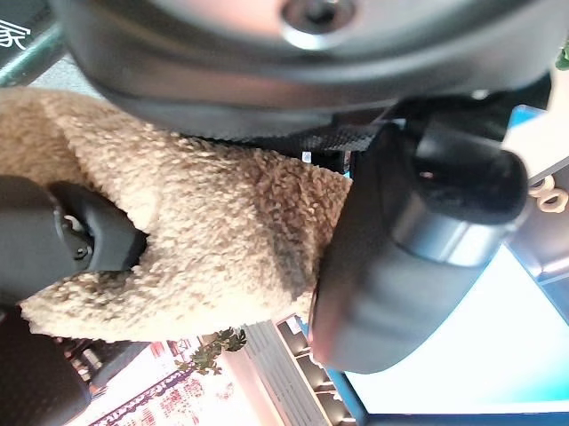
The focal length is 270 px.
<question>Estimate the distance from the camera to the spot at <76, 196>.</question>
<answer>7.5 centimeters, roughly.</answer>
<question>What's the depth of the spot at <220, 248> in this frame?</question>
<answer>Looks like 8.1 centimeters.</answer>
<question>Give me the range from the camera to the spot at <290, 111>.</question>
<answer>The camera is 5.6 centimeters from the spot at <290, 111>.</answer>
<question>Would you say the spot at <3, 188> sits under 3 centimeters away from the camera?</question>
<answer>No.</answer>
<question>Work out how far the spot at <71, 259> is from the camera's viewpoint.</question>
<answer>About 7.2 centimeters from the camera.</answer>
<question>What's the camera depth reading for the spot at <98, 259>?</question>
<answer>Roughly 7.6 centimeters from the viewpoint.</answer>
